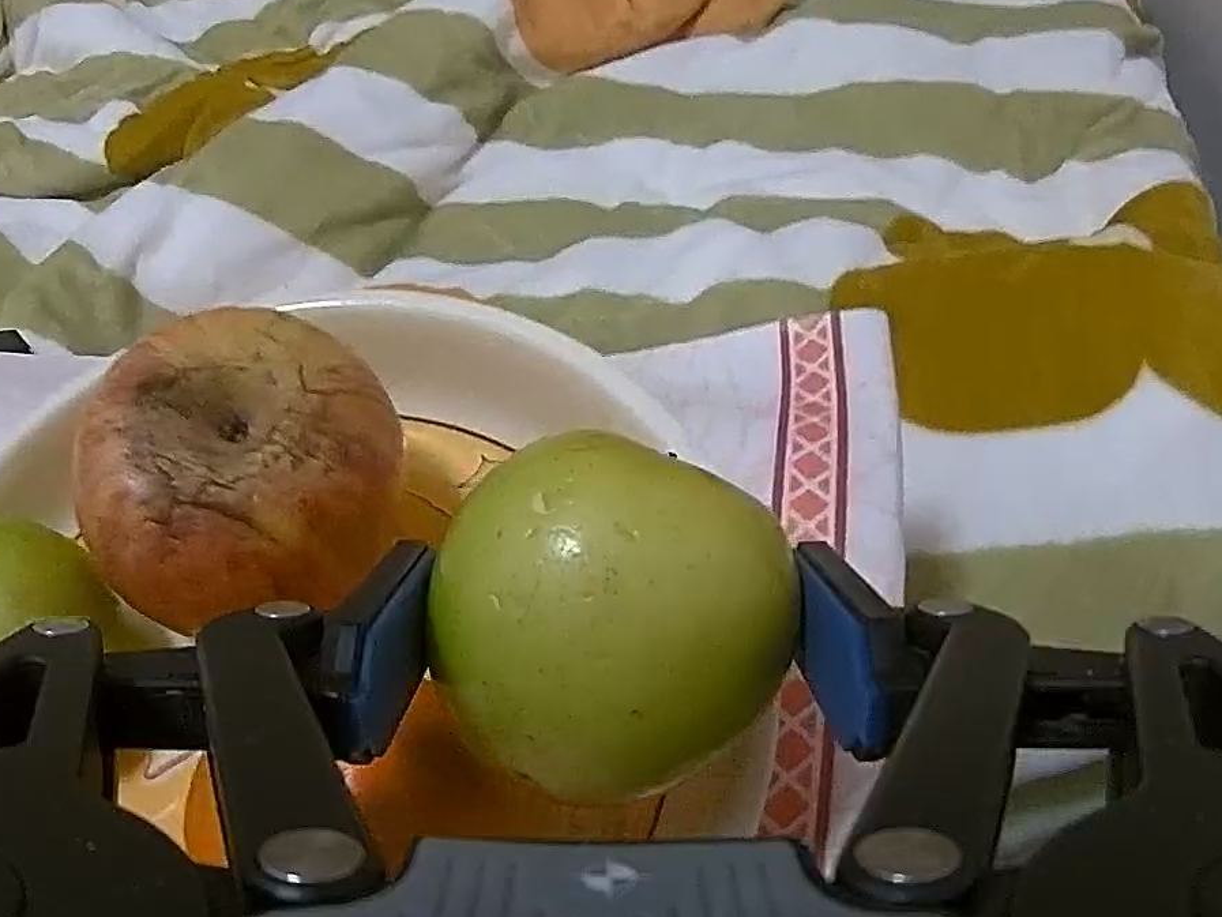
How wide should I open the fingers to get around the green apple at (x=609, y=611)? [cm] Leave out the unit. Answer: 4.5
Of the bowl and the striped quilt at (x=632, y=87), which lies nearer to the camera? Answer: bowl
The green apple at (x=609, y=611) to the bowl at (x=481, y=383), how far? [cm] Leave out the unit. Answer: 13.5
